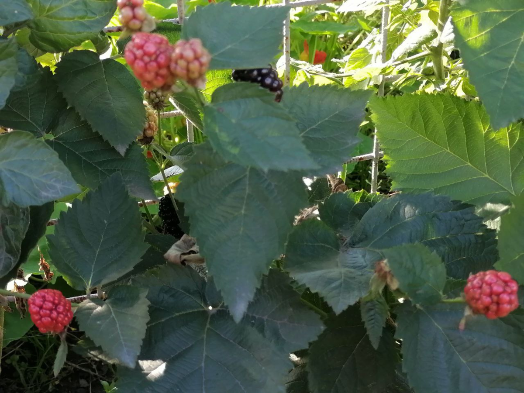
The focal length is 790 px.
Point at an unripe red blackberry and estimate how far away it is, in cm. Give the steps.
Location: (150, 60)
Edge pixels: (138, 32), (164, 89)
Span in the image = sqrt((164 - 138)^2 + (89 - 32)^2) = 63 px
Physical span ≈ 2.2 cm
Distance from the camera = focal length * physical span / span in the image = 790 * 2.2 / 63 = 27.6 cm
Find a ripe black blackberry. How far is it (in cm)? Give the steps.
Location: (261, 79)
Edge pixels: (233, 70), (282, 86)
Span in the image = sqrt((282 - 233)^2 + (86 - 70)^2) = 52 px
Physical span ≈ 2.2 cm
Distance from the camera = focal length * physical span / span in the image = 790 * 2.2 / 52 = 33.4 cm
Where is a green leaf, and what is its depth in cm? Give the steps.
Location: (238, 220)
Edge pixels: (206, 143), (239, 319)
Span in the image = sqrt((239 - 206)^2 + (319 - 143)^2) = 179 px
Physical span ≈ 7.6 cm
Distance from the camera = focal length * physical span / span in the image = 790 * 7.6 / 179 = 33.5 cm
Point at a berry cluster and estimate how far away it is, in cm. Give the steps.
Location: (166, 60)
Edge pixels: (124, 55), (208, 66)
Span in the image = sqrt((208 - 124)^2 + (66 - 55)^2) = 85 px
Physical span ≈ 3.0 cm
Distance from the camera = focal length * physical span / span in the image = 790 * 3.0 / 85 = 27.9 cm
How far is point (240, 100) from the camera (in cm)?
30.3
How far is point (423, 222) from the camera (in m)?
0.39
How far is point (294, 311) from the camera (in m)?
0.36
